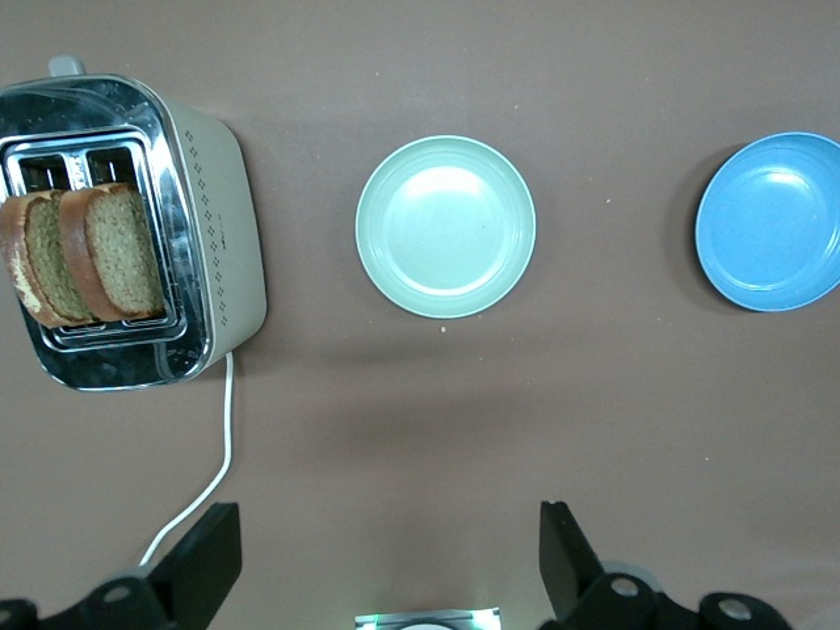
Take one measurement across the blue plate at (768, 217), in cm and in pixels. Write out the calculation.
Actual size ≈ 19.2 cm
Opposite edges: (767, 138), (767, 310)
Size in pixels = 310 - 138 = 172 px
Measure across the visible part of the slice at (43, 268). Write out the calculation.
Actual size ≈ 9.8 cm
Opposite edges: (25, 196), (58, 325)
Size in pixels = √((58 - 25)² + (325 - 196)²) = 133 px
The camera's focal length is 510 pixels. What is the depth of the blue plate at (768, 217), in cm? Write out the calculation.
Depth = focal length · actual size / size in pixels = 510 · 19.2 / 172 = 56.9 cm
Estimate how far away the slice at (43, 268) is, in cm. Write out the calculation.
Depth = focal length · actual size / size in pixels = 510 · 9.8 / 133 = 37.6 cm
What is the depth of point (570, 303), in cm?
60.2
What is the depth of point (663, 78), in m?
0.554
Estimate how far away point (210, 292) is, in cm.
42.5
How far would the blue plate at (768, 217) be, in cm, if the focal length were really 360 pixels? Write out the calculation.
Depth = focal length · actual size / size in pixels = 360 · 19.2 / 172 = 40.2 cm
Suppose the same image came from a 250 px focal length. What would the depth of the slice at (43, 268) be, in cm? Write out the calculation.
Depth = focal length · actual size / size in pixels = 250 · 9.8 / 133 = 18.4 cm
